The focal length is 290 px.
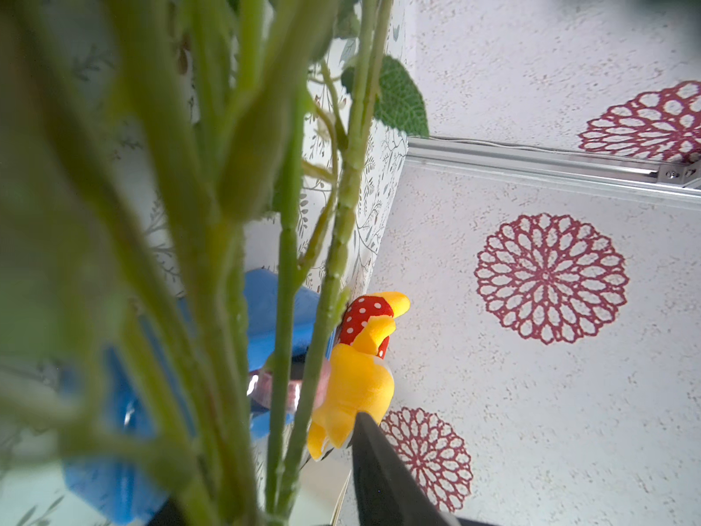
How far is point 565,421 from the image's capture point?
1.728ft

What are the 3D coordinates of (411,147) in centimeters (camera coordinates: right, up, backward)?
(11.1, 21.0, -59.6)

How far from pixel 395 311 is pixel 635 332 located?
15.64 inches

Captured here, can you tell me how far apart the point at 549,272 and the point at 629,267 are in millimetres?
104

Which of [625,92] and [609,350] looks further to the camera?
[609,350]

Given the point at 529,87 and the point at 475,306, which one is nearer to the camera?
the point at 529,87

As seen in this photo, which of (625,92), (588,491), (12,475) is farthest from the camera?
(588,491)

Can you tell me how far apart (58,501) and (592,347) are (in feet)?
2.15

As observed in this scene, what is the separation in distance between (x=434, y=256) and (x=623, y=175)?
0.29 metres

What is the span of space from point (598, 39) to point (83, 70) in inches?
18.41

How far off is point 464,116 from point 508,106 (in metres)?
0.06

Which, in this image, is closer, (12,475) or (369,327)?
(12,475)

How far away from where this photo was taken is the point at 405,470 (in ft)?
0.24

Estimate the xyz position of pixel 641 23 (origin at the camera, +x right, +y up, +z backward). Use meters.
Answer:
(0.275, 0.216, -0.333)

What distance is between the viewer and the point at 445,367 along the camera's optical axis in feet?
1.85

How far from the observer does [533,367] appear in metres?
0.54

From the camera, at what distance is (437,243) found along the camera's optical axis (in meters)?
0.60

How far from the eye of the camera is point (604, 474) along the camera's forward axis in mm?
512

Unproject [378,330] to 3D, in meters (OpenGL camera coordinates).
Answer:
(0.030, -0.075, -0.361)

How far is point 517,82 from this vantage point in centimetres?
42.4

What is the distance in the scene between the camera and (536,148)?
1.800 feet

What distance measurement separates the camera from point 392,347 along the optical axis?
58.4cm

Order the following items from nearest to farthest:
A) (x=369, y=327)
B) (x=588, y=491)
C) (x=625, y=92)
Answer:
(x=369, y=327), (x=625, y=92), (x=588, y=491)
